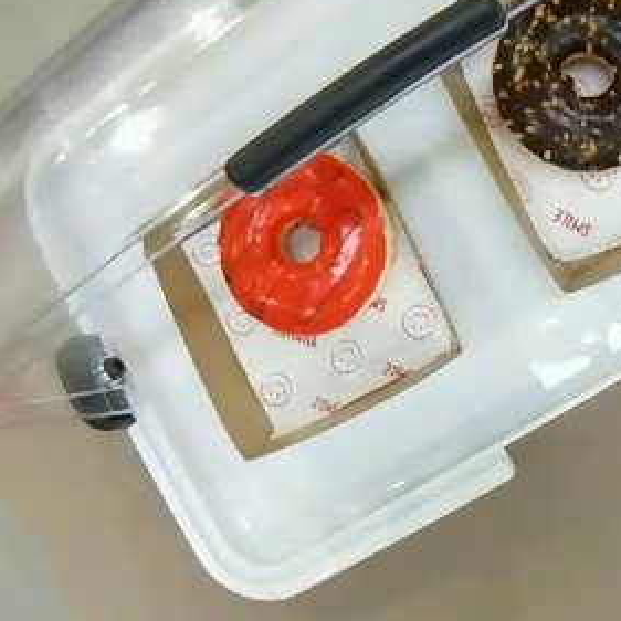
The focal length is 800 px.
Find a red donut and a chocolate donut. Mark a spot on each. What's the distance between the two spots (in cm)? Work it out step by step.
Red donut: pixel (301, 297), depth ≈ 39.9 cm
Chocolate donut: pixel (577, 131), depth ≈ 36.5 cm
Gap in the image plane ≈ 15.5 cm
Depth gap = 39.9 - 36.5 = 3.4 cm
Total distance = sqrt(gap in the image plane^2 + depth gap^2) = sqrt(15.5^2 + 3.4^2) = 15.9 cm
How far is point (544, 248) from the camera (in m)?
0.391
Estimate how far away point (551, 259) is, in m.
0.392
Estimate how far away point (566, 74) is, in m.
0.369
